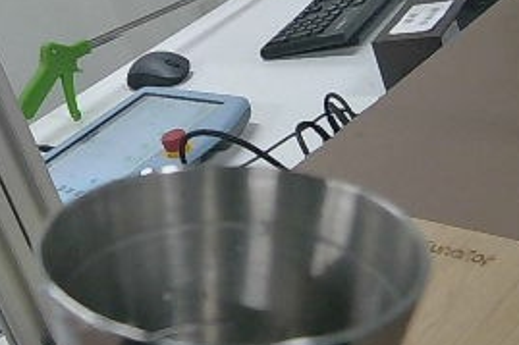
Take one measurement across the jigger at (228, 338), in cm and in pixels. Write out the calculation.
Actual span: about 4.0 cm
Edge pixels: (56, 338), (400, 338)
Span in the image = 400 - 56 = 344 px
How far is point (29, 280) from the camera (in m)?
0.545
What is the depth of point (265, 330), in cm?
12.9
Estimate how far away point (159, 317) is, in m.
0.129
